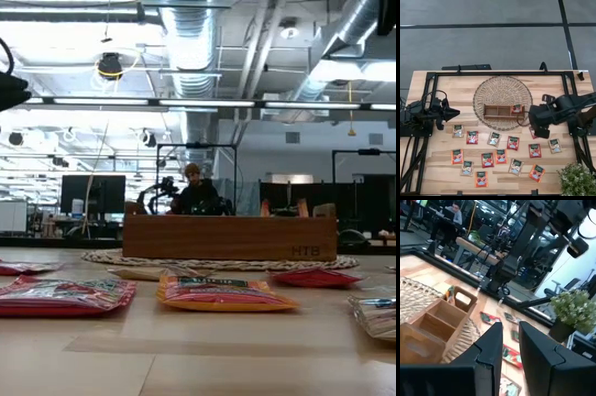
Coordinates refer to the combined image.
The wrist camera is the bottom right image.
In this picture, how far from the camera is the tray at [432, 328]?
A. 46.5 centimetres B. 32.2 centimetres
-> B. 32.2 centimetres
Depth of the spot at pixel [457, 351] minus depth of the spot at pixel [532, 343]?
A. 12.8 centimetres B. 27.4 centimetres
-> B. 27.4 centimetres
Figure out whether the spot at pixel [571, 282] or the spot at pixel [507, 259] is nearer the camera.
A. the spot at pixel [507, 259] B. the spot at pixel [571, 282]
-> A. the spot at pixel [507, 259]
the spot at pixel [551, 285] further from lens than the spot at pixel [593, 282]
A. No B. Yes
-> B. Yes
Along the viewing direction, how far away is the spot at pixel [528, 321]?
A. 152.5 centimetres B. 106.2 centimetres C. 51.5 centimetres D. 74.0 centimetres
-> D. 74.0 centimetres
